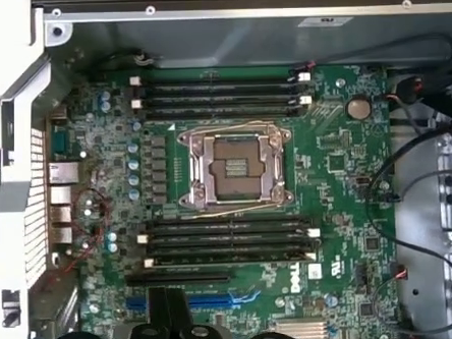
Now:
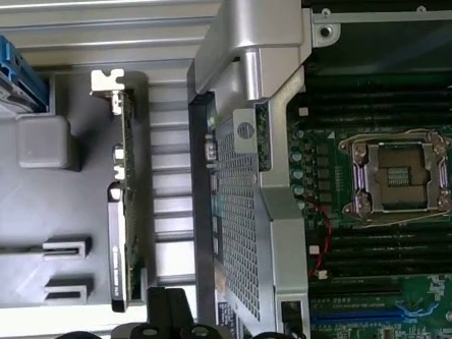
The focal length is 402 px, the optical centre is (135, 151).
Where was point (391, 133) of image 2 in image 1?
[230, 125]
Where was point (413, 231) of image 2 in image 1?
[248, 221]
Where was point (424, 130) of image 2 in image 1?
[262, 123]
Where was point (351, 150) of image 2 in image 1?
[189, 142]
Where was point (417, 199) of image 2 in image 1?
[253, 189]
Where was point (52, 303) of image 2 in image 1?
out of view
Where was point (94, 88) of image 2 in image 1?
out of view
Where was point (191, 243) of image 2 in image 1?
hidden
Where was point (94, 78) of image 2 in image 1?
out of view
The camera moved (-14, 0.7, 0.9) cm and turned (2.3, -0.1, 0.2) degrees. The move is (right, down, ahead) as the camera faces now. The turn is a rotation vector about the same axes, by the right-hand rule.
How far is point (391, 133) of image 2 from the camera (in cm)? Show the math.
Same point in image 1: (230, 125)
Lens distortion: small
With the camera's turn undone = (230, 125) rotated by (-2.3, 0.1, -0.2) degrees = (231, 141)
Shift in x = 231 − 391 = -160 px
Pixels from centre = 231 − 135 = 96 px
Depth = (focal length × move right − pixels from centre × move ahead) / shift = (402 × (-14) − 96 × 0.9) / (-160) = (-5628 − 86.4) / (-160) = -5714.4 / (-160) = 35.7 cm
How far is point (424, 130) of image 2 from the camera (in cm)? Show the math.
Same point in image 1: (262, 123)
Lens distortion: small
With the camera's turn undone = (262, 123) rotated by (-2.3, 0.1, -0.2) degrees = (262, 139)
Shift in x = 262 − 424 = -162 px
Pixels from centre = 262 − 135 = 127 px
Depth = (focal length × move right − pixels from centre × move ahead) / shift = (402 × (-14) − 127 × 0.9) / (-162) = (-5628 − 114.3) / (-162) = -5742.3 / (-162) = 35.4 cm
